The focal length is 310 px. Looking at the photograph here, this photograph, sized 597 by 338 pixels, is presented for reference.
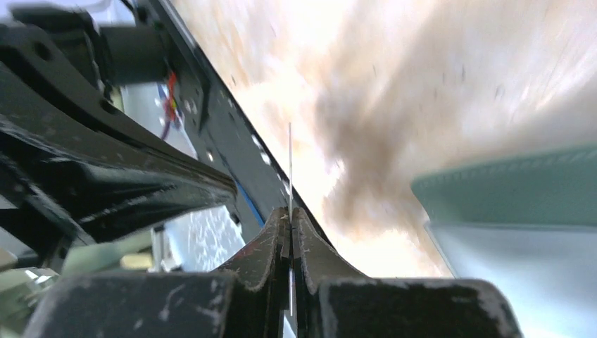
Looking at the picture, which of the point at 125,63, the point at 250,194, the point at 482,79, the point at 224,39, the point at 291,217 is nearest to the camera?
the point at 482,79

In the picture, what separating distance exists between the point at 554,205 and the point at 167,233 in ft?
2.30

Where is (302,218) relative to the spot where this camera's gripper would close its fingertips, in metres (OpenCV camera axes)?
(0.005, -0.001, -0.027)

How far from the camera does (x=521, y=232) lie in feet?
0.29

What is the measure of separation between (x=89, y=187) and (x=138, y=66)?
0.667 feet

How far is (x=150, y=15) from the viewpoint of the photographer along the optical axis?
354mm

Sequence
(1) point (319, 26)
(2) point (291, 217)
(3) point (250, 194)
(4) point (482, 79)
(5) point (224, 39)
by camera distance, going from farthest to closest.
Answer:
(3) point (250, 194) > (5) point (224, 39) > (1) point (319, 26) > (2) point (291, 217) > (4) point (482, 79)

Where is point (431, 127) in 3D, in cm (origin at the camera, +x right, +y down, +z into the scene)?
(5.5, -1.8, 12.4)

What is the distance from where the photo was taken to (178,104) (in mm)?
355

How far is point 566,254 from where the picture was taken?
8.5 centimetres

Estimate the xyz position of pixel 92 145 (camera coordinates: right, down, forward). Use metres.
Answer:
(-0.090, -0.011, 0.132)

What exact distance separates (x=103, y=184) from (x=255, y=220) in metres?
0.14

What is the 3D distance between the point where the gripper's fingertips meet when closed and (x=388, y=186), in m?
0.05

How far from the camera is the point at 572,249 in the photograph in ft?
0.27

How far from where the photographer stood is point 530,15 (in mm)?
90

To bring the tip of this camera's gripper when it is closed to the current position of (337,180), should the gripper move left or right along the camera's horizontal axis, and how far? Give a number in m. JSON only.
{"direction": "right", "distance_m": 0.027}

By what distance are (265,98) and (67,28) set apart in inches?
7.63

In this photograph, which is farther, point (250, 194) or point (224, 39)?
point (250, 194)

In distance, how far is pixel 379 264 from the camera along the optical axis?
0.17 m

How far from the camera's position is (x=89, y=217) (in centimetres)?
15.6

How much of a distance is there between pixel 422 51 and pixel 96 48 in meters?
0.29

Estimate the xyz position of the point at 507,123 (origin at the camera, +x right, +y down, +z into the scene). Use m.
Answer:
(0.071, -0.016, 0.102)

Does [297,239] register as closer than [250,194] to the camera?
Yes

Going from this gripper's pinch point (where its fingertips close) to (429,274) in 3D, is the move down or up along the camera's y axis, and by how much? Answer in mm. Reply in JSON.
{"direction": "down", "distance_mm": 30}

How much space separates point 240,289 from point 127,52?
33.5 cm

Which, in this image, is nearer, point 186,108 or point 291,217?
point 291,217

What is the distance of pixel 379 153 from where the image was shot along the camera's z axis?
0.15 metres
